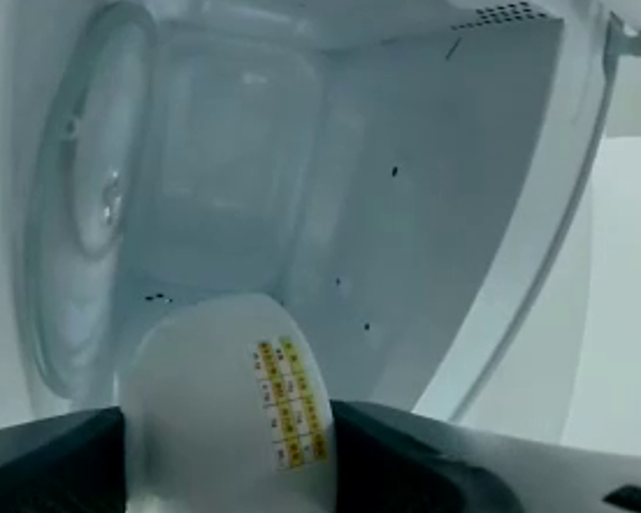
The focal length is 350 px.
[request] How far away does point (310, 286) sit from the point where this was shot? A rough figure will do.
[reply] The camera sees point (310, 286) at a depth of 354 millimetres.
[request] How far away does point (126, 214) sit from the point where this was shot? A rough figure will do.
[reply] The camera sees point (126, 214) at a depth of 254 millimetres.
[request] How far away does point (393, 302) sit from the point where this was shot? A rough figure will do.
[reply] The camera sees point (393, 302) at a depth of 209 millimetres.
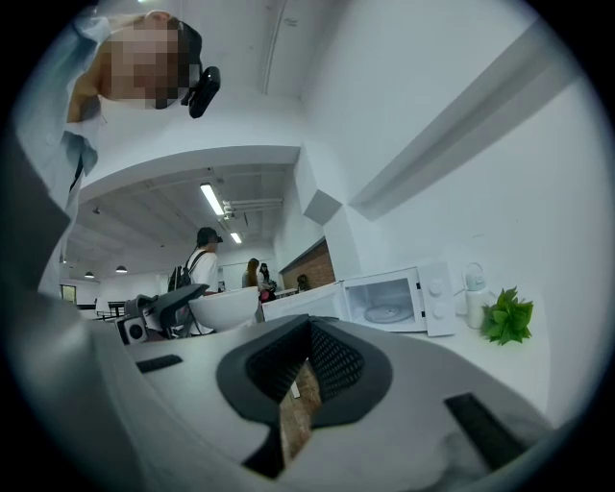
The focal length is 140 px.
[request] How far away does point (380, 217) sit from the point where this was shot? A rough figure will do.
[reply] The camera sees point (380, 217) at a depth of 852 millimetres.
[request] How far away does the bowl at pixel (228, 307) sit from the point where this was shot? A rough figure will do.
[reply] The camera sees the bowl at pixel (228, 307) at a depth of 145 millimetres.
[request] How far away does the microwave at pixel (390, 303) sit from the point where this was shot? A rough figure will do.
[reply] The camera sees the microwave at pixel (390, 303) at a depth of 675 millimetres.
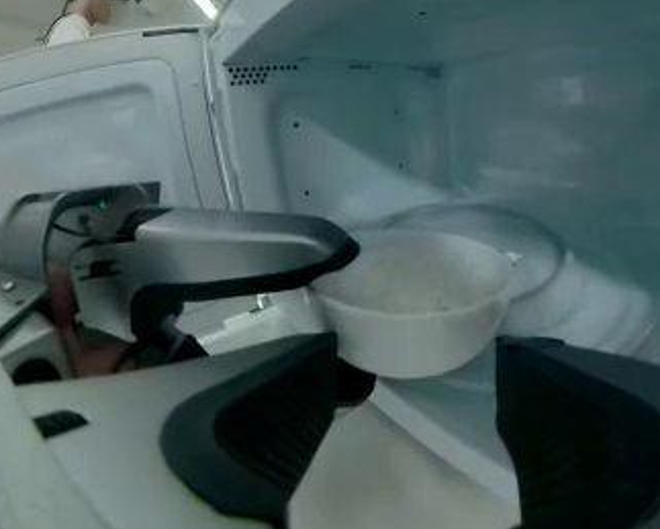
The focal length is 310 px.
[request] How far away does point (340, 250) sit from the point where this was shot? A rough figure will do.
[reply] The camera sees point (340, 250) at a depth of 99 millimetres.
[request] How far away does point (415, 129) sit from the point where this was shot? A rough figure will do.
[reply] The camera sees point (415, 129) at a depth of 320 millimetres.
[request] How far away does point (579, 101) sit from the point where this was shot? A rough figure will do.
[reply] The camera sees point (579, 101) at a depth of 190 millimetres.
